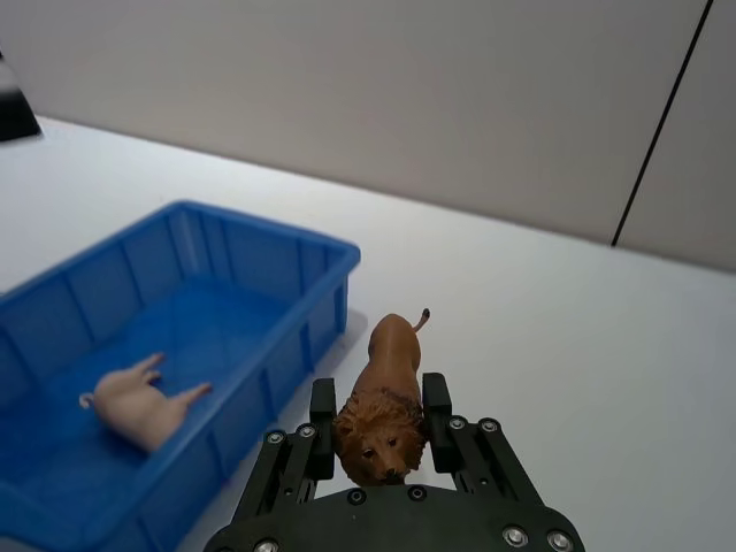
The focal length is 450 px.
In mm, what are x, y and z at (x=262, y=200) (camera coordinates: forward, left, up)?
(549, 124, 92)

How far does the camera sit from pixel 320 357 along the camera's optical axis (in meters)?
0.336

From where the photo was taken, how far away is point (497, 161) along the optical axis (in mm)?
497

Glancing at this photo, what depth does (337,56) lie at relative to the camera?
20.23 inches

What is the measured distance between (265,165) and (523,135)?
35.1 cm

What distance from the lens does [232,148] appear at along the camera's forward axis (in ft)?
2.130

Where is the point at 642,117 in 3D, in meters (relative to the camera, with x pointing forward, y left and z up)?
(0.416, -0.256, 0.147)

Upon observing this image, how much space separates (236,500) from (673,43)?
0.481 meters

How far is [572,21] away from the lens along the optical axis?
0.402 metres

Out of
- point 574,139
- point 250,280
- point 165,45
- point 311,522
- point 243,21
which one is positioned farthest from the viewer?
point 165,45

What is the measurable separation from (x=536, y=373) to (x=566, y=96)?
27.4 centimetres

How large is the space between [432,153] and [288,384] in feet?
1.109

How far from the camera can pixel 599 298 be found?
40.9 cm

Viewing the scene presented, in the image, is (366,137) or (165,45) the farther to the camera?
(165,45)

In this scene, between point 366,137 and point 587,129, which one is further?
point 366,137

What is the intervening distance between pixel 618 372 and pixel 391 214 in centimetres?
28.9

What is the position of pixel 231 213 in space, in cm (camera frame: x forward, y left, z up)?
(37.3, 11.0, 5.2)

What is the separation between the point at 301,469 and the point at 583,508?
201 mm

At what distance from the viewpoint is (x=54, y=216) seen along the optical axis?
50.6cm

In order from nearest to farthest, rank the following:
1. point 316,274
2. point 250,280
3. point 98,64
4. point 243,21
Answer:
point 316,274 < point 250,280 < point 243,21 < point 98,64

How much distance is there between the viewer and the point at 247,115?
609 mm

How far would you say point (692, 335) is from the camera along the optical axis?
1.216 feet

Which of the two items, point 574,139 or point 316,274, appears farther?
point 574,139
